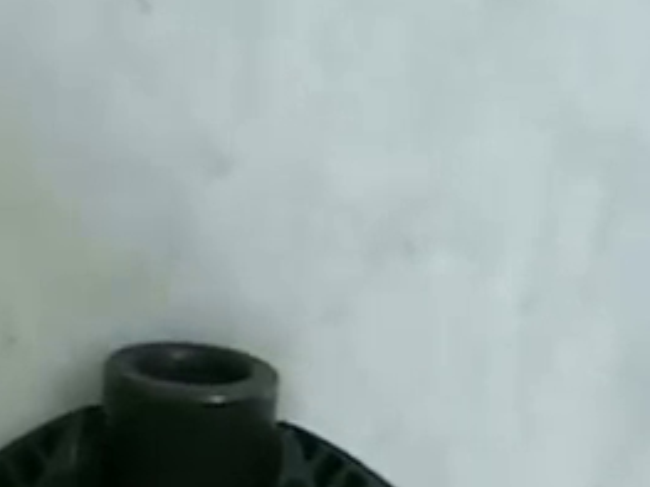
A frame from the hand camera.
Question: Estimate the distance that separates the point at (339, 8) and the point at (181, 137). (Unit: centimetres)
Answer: 2.0cm

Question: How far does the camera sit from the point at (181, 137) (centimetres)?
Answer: 11.3cm

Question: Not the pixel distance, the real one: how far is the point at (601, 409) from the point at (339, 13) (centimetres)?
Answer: 5.2cm

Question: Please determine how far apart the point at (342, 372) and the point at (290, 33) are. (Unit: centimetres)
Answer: 3.7cm

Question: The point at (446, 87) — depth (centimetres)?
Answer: 11.6cm

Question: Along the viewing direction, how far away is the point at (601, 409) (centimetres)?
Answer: 12.7cm

